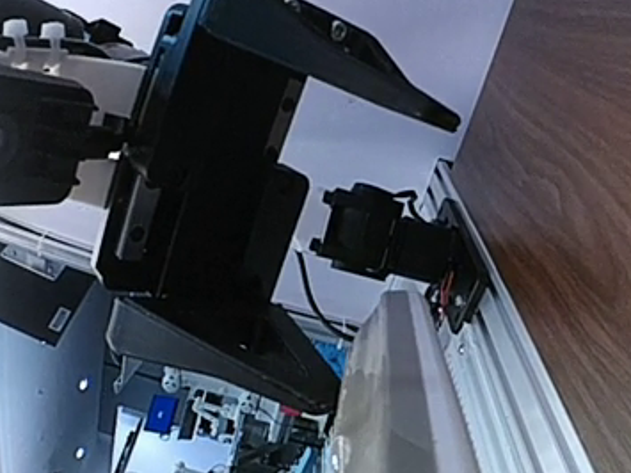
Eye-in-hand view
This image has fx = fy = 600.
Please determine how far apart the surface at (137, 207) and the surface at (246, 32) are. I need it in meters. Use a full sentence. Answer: Measured in 3D, the distance from the surface at (137, 207) to the surface at (246, 32) is 0.072 meters.
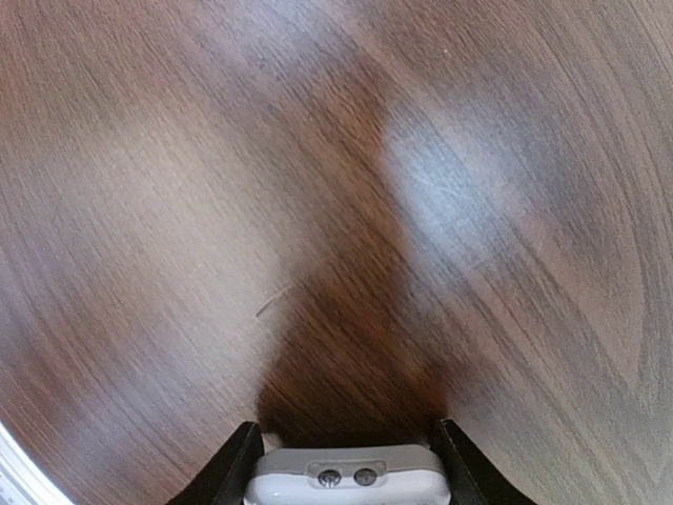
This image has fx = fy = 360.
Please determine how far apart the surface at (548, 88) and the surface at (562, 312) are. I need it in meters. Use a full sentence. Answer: Measured in 3D, the distance from the surface at (548, 88) to the surface at (562, 312) is 0.058 meters.
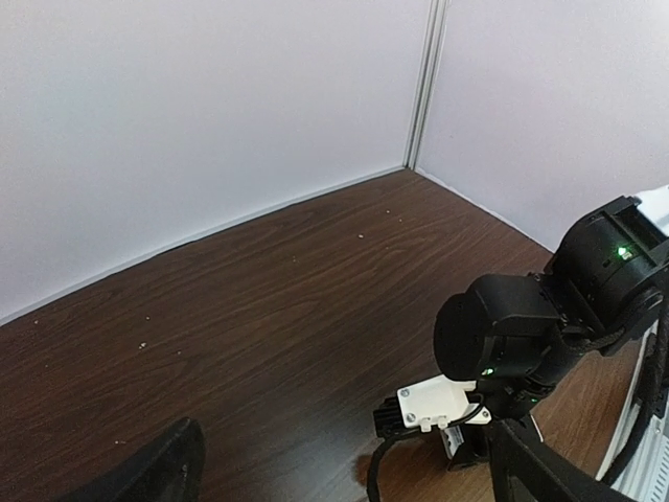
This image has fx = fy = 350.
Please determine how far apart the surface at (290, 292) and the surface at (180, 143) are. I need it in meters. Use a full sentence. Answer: Measured in 3D, the distance from the surface at (290, 292) to the surface at (180, 143) is 0.303 meters.
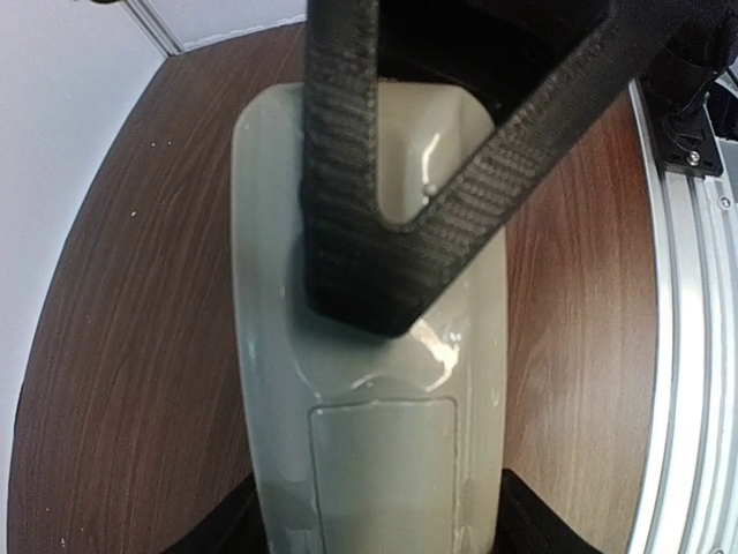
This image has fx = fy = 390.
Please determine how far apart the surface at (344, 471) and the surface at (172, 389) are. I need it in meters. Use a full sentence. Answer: Measured in 3D, the distance from the surface at (344, 471) to the surface at (172, 389) is 0.313 meters.
